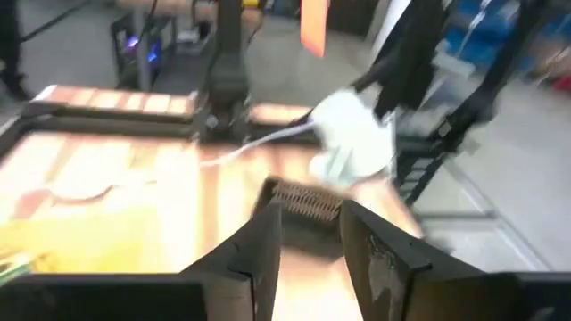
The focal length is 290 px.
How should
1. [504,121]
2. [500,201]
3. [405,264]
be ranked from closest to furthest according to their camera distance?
[405,264] → [500,201] → [504,121]

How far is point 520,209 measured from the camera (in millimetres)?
2144

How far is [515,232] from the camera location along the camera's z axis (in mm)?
1931

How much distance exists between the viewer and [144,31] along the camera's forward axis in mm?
1776

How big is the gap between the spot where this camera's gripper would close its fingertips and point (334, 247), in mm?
337

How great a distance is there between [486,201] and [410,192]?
1725 millimetres

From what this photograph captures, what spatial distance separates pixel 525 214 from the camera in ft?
6.91

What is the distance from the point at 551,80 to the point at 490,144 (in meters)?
3.21

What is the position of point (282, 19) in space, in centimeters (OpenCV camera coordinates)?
(-8.5, -243.0, 483.7)

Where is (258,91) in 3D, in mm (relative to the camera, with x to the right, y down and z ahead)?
(-282, -698, 2793)

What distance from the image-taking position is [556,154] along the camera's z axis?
301.5cm

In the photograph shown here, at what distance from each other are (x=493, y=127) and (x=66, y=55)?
451.4 cm

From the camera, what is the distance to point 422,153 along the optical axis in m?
0.77

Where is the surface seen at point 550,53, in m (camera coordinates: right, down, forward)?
(4.278, -1.798, 4.651)

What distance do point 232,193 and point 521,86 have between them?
241.75 inches

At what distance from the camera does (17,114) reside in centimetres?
55.7

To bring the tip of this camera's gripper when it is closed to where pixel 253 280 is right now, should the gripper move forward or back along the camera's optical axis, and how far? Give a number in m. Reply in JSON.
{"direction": "back", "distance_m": 0.054}

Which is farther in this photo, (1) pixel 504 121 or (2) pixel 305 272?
(1) pixel 504 121

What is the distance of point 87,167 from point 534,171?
133.99 inches

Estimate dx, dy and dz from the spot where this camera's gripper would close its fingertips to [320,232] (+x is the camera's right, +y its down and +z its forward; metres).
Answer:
(0.047, 0.098, 0.383)

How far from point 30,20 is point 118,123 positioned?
3.85 meters

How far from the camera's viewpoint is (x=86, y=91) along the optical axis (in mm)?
697

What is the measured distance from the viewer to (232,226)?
47.0 centimetres

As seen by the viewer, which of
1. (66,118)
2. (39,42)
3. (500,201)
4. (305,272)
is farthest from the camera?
(39,42)

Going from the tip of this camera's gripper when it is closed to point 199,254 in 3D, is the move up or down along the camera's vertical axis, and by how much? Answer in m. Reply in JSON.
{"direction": "down", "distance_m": 0.113}

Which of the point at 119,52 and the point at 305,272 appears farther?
the point at 119,52
